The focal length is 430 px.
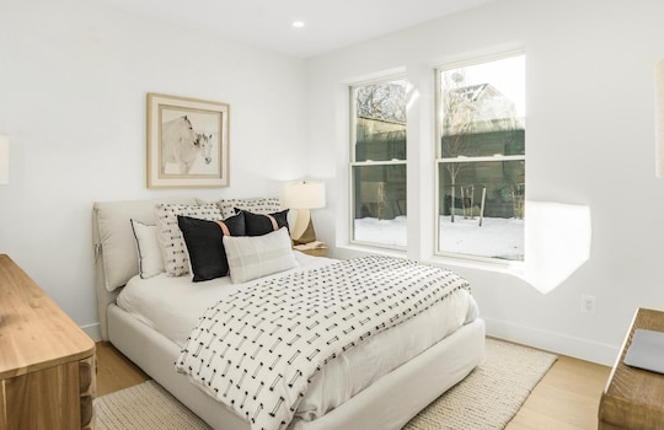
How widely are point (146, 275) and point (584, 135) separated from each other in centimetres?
311

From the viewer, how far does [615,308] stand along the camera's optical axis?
270cm

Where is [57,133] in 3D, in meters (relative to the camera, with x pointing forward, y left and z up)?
(3.07, 1.92, 0.57)

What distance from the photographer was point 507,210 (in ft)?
11.1

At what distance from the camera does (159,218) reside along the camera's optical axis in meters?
3.07

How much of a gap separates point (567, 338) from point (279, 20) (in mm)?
3281

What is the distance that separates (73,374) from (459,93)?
3.40m

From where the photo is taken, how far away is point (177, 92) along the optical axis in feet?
12.0

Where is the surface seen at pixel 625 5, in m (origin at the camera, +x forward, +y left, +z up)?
(2.59, -1.82, 1.30)

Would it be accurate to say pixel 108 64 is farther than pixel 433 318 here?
Yes

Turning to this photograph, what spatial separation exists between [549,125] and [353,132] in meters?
2.08

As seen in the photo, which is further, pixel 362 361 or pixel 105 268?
pixel 105 268

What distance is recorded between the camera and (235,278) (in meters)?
2.73

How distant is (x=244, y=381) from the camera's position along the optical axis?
1704 mm

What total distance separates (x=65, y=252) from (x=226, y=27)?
221 centimetres

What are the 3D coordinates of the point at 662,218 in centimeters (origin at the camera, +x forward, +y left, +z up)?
(250, -200, -2)

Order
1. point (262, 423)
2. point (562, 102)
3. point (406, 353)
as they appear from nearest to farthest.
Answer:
point (262, 423) < point (406, 353) < point (562, 102)

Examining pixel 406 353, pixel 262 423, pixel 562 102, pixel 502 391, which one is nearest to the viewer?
pixel 262 423

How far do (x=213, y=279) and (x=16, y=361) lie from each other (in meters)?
1.69

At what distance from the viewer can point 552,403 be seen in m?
2.31

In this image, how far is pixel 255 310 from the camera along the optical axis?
1983 millimetres

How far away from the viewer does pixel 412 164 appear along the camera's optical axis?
376 cm

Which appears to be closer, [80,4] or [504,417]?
[504,417]
